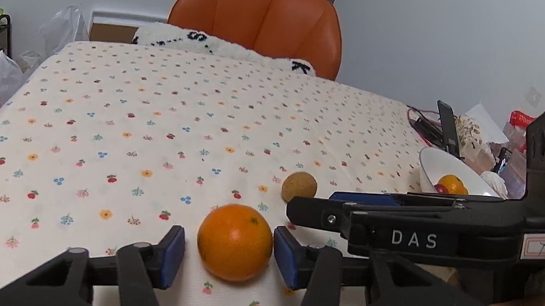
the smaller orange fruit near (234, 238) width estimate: 3.8 cm
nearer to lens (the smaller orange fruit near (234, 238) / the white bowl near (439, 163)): the smaller orange fruit
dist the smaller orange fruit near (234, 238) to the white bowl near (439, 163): 33.5 cm
